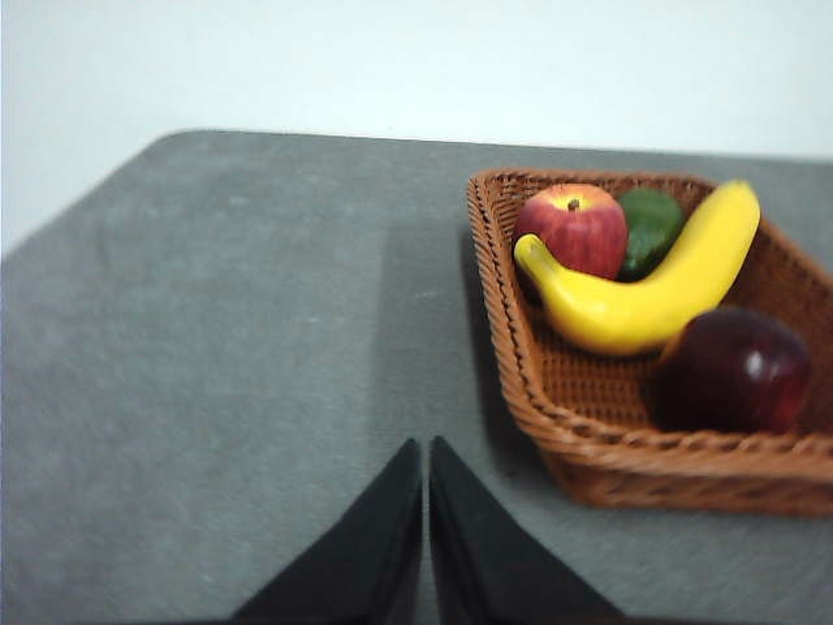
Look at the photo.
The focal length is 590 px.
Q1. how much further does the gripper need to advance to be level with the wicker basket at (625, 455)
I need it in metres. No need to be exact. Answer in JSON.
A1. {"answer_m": 0.07}

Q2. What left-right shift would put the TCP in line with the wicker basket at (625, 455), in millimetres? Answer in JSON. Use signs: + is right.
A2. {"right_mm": 68}

